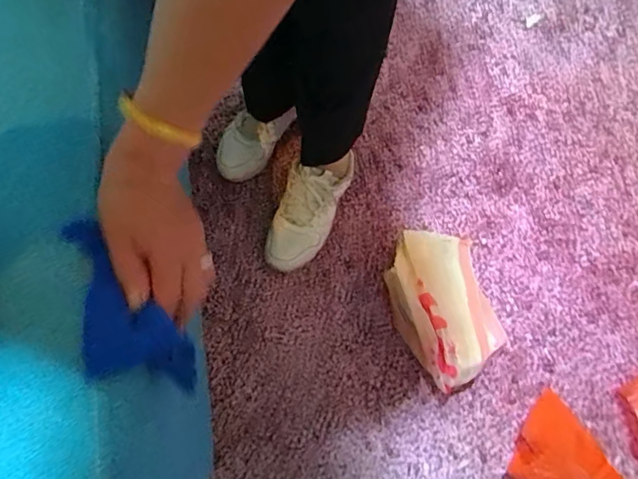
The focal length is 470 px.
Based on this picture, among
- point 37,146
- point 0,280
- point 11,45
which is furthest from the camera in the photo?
point 11,45

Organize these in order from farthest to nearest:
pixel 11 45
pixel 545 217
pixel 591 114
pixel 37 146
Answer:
1. pixel 591 114
2. pixel 545 217
3. pixel 11 45
4. pixel 37 146

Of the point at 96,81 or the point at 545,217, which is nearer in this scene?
the point at 96,81

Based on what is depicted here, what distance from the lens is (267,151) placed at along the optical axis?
2.690ft

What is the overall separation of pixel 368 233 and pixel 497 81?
40.8 cm

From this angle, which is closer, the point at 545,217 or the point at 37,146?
the point at 37,146

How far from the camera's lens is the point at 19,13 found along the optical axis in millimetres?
446

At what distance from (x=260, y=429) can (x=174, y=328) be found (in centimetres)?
36.4

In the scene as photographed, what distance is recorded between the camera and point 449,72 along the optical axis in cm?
91.0

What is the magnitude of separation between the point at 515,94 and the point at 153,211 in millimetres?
777

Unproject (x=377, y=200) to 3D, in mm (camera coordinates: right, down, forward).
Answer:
(99, -67, 806)

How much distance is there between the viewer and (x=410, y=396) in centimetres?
68.2

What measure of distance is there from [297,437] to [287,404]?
4.6 cm

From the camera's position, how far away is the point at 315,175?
72.2 cm

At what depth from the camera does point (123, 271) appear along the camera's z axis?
0.351m

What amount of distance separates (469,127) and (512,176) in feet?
0.394

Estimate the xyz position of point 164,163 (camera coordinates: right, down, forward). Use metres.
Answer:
(-0.114, -0.056, 0.349)

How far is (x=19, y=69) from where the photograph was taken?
0.419m

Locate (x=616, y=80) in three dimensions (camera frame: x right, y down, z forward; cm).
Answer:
(56.6, -30.3, 90.1)

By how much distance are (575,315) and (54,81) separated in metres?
0.744

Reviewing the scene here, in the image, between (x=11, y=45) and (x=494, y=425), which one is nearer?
(x=11, y=45)

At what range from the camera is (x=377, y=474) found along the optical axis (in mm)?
643

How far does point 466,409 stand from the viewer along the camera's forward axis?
0.675 metres
